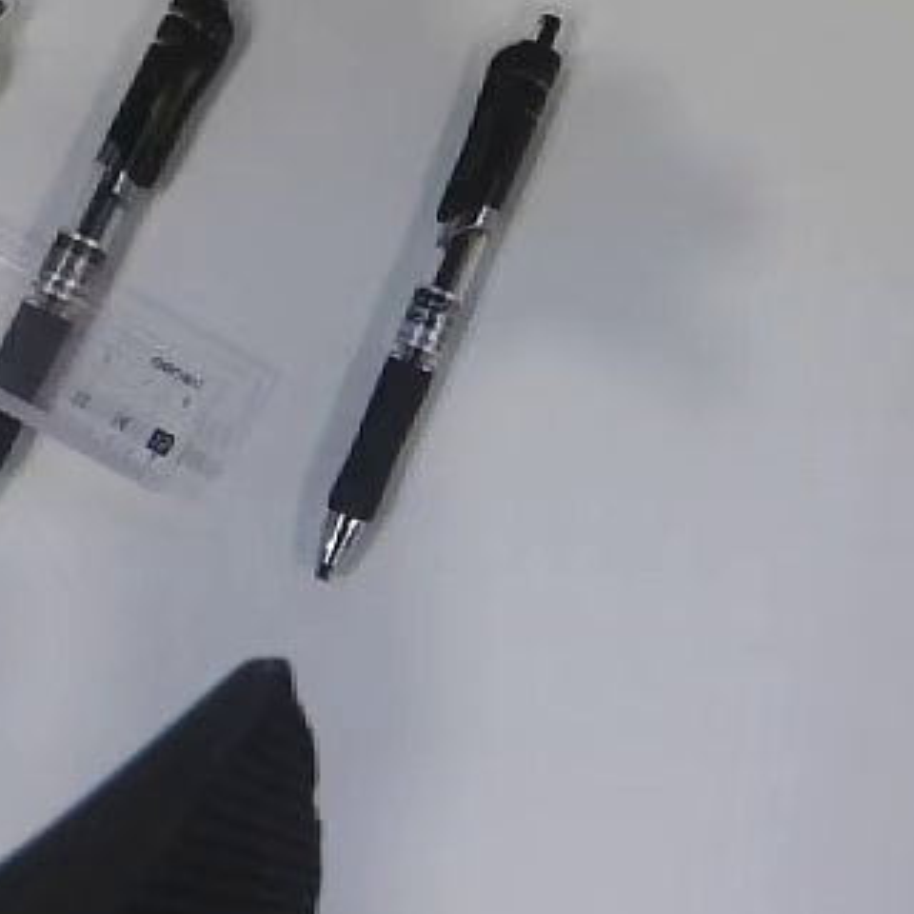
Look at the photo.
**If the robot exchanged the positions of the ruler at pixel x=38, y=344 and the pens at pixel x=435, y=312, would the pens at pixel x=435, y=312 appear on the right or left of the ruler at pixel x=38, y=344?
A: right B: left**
B

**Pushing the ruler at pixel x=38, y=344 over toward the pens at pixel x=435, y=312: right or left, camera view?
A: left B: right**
B

